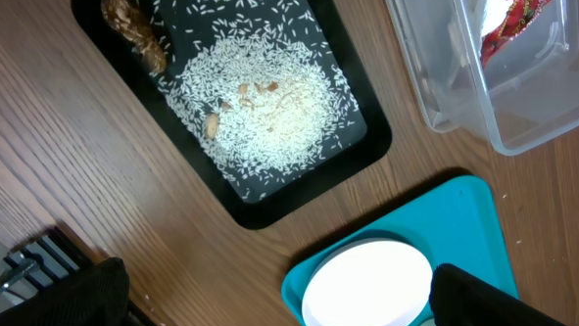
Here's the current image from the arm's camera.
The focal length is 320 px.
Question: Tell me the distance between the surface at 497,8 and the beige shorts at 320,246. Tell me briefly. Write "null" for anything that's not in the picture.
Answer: null

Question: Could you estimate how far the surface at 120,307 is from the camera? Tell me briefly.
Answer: The camera sees the surface at 120,307 at a depth of 0.090 meters.

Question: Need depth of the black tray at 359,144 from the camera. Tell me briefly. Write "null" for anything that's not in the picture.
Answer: The z-distance from the camera to the black tray at 359,144 is 0.365 meters.

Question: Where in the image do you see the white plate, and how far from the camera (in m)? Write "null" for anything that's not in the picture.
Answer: 368,290, 0.453 meters

